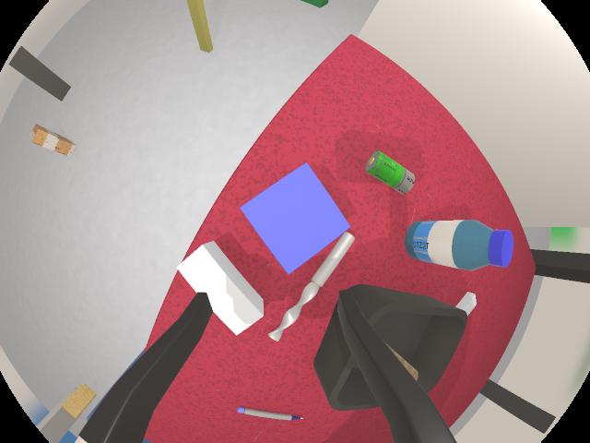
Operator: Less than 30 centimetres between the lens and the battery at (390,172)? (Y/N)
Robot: Y
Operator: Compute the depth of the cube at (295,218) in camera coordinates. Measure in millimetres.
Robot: 138 millimetres
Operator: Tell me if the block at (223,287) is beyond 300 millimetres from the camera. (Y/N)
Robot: N
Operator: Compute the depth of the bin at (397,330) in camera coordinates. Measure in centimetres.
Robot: 21.0 centimetres
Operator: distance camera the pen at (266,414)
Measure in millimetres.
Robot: 179 millimetres
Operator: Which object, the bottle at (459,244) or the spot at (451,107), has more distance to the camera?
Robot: the spot at (451,107)
